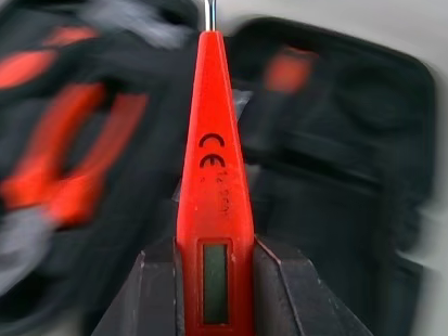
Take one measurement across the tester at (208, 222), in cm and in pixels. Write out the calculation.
Physical size ≈ 1.6 cm
Edges: (176, 223), (252, 221)
Apparent size = sqrt((252 - 176)^2 + (223 - 221)^2) = 76 px
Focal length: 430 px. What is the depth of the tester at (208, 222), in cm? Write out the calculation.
Depth = focal length * physical size / apparent size = 430 * 1.6 / 76 = 9.1 cm
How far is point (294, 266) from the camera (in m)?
0.079
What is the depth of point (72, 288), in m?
0.193
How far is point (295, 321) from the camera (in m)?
0.065
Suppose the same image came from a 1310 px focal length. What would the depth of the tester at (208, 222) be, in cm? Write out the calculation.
Depth = focal length * physical size / apparent size = 1310 * 1.6 / 76 = 27.6 cm
